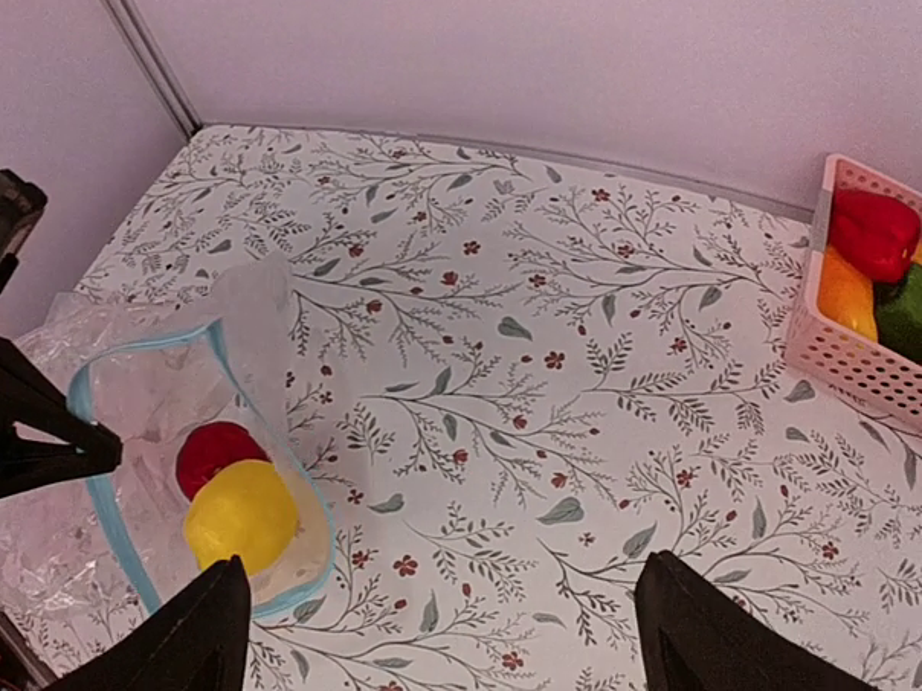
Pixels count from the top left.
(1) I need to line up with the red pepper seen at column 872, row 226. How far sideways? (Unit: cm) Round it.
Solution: 35 cm to the right.
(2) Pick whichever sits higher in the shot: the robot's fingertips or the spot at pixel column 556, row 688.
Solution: The robot's fingertips.
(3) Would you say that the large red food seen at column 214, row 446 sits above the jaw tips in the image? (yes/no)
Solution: Yes.
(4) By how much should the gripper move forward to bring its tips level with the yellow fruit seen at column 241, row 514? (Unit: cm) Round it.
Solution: Approx. 14 cm.
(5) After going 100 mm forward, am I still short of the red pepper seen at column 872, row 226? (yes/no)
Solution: Yes.
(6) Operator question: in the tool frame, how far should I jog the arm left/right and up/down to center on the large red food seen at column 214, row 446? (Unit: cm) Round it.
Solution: 16 cm to the left, then 14 cm down.
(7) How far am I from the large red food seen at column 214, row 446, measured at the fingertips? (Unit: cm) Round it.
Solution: Approx. 30 cm.
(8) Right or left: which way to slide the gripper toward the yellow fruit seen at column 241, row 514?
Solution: Left.
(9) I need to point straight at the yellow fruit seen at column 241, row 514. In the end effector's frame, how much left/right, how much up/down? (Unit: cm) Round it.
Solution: 11 cm to the left, then 13 cm down.
